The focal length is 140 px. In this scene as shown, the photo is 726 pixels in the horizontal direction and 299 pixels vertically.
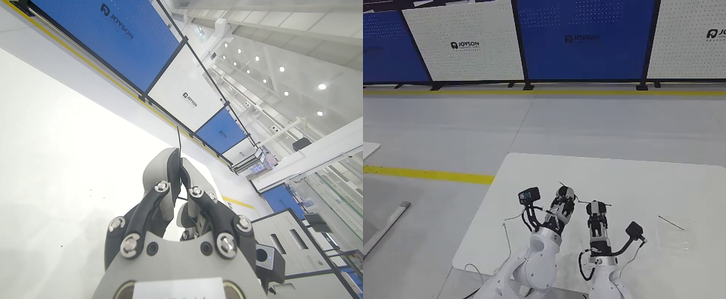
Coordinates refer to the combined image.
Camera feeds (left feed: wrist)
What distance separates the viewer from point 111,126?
39.4cm

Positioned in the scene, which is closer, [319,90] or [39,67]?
[39,67]

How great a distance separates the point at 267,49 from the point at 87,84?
579.1cm

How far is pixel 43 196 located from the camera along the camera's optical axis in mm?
193

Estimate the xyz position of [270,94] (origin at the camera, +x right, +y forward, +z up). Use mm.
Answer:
(3820, 5358, 2715)

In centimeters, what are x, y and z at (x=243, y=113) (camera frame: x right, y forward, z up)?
(294.5, 586.8, 206.7)

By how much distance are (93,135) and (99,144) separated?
2.9 cm

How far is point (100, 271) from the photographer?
7.52 inches

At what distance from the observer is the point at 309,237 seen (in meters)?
0.771

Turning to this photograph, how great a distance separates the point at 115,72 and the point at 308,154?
4.472 meters

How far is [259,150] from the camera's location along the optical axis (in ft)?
10.305

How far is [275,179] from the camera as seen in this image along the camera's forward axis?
3.562 m

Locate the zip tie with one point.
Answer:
[178, 138]

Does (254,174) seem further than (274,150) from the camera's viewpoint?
No

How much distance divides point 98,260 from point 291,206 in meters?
4.773

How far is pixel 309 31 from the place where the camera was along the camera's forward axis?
9.668ft

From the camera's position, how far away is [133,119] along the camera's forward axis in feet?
5.397

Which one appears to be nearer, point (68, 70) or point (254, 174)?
point (68, 70)
